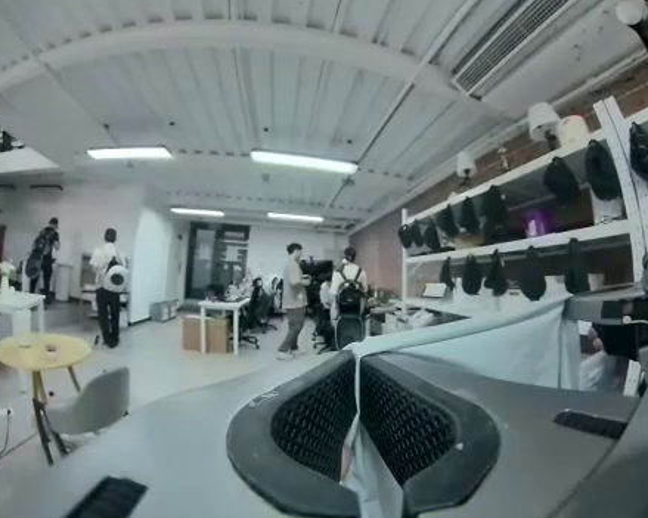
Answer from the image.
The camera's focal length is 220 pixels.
distance camera to the spot at pixel x=495, y=142 = 5.3 feet
the spot at pixel x=279, y=174 z distance from camera = 11.8 feet
distance camera to the spot at pixel x=442, y=52 = 3.7 feet
the spot at pixel x=205, y=109 vs the spot at pixel x=326, y=199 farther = The spot at pixel x=326, y=199
